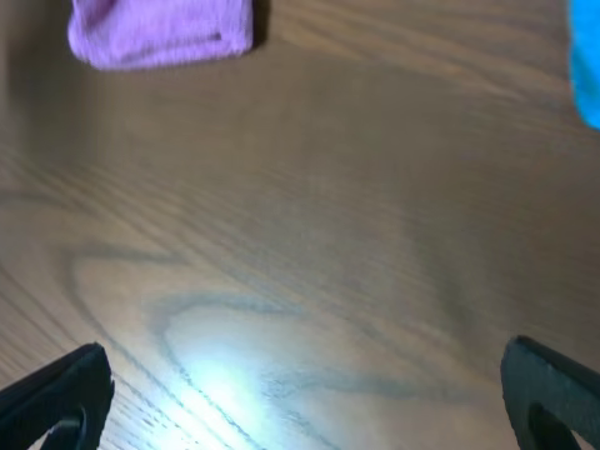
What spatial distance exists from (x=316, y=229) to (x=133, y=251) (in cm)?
13.4

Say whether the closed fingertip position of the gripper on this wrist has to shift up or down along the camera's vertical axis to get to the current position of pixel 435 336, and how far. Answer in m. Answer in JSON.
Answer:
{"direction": "down", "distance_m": 0.028}

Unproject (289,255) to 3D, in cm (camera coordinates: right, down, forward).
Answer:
(-0.7, 2.0, 26.0)

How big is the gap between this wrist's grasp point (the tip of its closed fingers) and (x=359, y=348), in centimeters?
14.9

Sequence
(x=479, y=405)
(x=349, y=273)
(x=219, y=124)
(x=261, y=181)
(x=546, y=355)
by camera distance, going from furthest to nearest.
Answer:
1. (x=219, y=124)
2. (x=261, y=181)
3. (x=349, y=273)
4. (x=479, y=405)
5. (x=546, y=355)

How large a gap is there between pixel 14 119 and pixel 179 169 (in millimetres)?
183

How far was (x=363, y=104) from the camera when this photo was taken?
27.6 cm

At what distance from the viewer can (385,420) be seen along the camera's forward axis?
0.221 metres

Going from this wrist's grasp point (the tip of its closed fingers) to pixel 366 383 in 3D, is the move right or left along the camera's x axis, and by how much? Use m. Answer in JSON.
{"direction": "right", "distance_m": 0.039}

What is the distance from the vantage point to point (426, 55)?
27.5 centimetres

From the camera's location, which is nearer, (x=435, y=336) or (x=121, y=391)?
(x=435, y=336)

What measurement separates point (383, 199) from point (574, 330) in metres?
0.124

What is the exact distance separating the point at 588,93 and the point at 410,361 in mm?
182

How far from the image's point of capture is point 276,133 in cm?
28.7

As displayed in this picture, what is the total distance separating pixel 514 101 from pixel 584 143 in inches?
1.83

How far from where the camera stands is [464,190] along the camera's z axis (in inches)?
9.63

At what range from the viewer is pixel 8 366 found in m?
0.289

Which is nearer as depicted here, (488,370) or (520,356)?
(520,356)

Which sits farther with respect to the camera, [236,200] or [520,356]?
[236,200]

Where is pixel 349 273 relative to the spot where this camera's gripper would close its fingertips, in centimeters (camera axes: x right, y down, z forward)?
(3.1, -0.5, 15.3)

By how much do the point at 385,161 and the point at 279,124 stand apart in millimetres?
81

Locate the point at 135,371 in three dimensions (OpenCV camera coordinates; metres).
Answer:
(-0.108, 0.096, 0.265)

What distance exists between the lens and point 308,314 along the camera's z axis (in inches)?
9.74

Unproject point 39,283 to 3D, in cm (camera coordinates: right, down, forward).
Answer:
(-19.6, 4.4, 30.2)

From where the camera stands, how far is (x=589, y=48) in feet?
0.732

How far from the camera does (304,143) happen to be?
0.917 ft

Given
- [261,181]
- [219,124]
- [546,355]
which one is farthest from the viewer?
[219,124]
